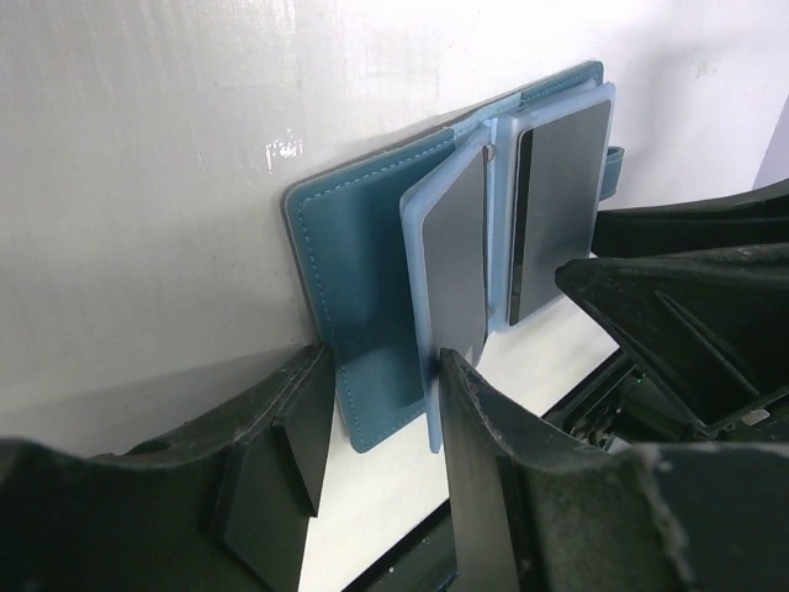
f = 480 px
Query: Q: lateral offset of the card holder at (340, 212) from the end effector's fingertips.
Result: Looks like 1.2 centimetres to the left.
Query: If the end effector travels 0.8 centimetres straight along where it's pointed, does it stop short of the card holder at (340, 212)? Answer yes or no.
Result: yes
